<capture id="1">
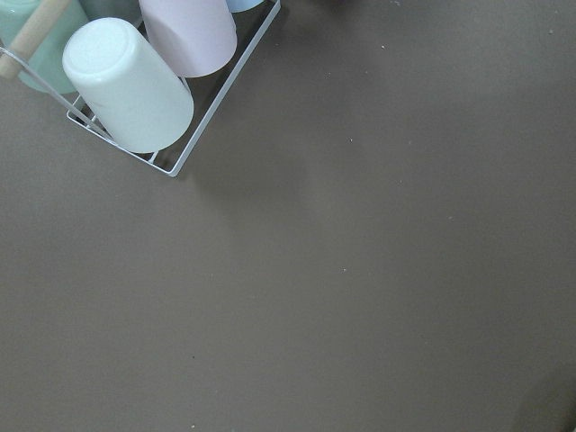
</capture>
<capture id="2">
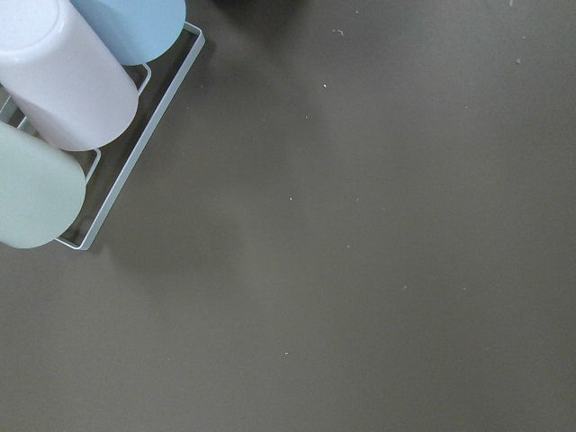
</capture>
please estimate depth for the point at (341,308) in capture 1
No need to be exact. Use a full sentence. The camera is separated from the point at (341,308) in capture 1 by 16 inches.
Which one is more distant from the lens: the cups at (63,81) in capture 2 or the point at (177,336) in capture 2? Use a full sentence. Of the cups at (63,81) in capture 2 and the point at (177,336) in capture 2, the one with the larger depth is the point at (177,336) in capture 2.
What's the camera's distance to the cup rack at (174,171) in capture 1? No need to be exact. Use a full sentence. From where the picture was taken, the cup rack at (174,171) in capture 1 is about 17 inches away.
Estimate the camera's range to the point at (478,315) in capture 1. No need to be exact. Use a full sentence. Measured from the camera, the point at (478,315) in capture 1 is 16 inches away.
